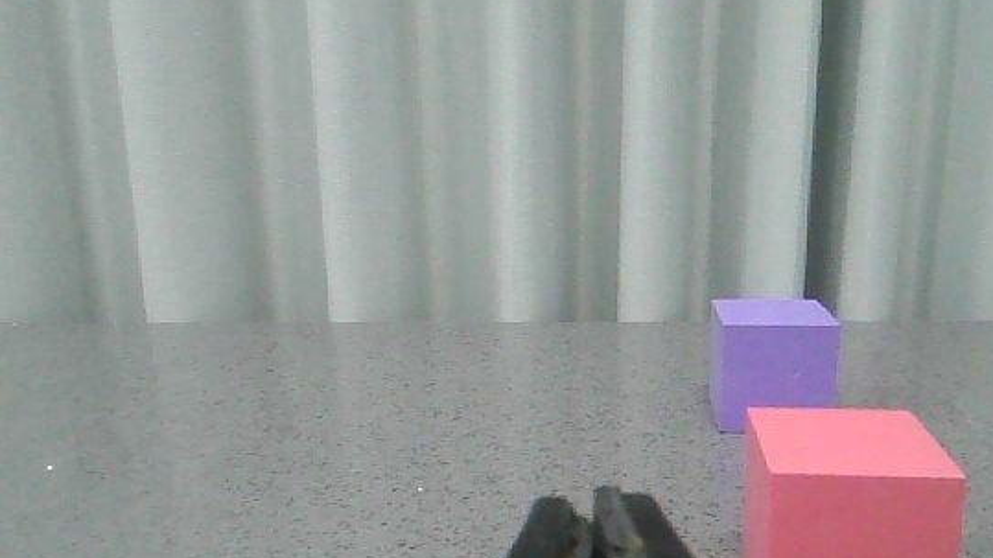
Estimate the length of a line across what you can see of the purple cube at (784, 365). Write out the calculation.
Physical size: about 6.4 cm
Edges: (712, 365), (837, 365)
Apparent size = 837 - 712 = 125 px
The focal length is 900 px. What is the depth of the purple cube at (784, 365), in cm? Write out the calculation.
Distance from the camera = focal length * physical size / apparent size = 900 * 6.4 / 125 = 46.1 cm
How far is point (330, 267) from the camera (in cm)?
71.2
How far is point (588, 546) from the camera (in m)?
0.111
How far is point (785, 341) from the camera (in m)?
0.466
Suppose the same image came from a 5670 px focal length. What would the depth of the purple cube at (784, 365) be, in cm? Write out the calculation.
Distance from the camera = focal length * physical size / apparent size = 5670 * 6.4 / 125 = 290.3 cm
